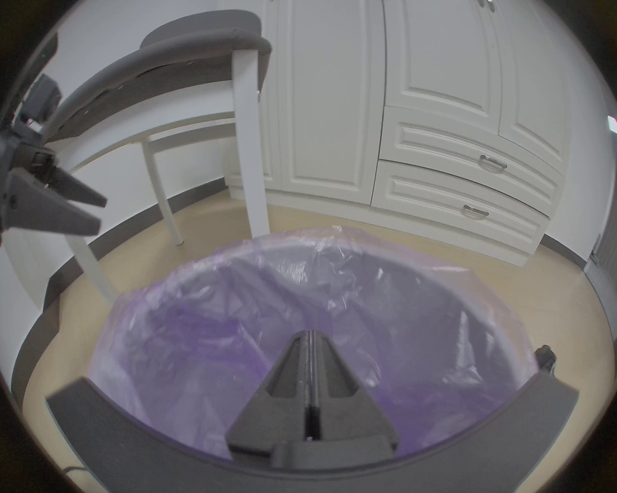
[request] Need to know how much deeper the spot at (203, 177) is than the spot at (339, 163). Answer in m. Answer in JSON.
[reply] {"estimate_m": 0.338}
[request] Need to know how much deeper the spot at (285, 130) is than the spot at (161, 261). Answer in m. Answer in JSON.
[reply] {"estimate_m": 0.129}
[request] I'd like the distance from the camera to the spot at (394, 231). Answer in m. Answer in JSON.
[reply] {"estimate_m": 0.633}
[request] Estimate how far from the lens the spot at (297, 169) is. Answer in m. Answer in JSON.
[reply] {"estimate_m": 0.668}
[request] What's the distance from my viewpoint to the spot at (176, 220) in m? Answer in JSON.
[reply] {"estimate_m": 0.724}
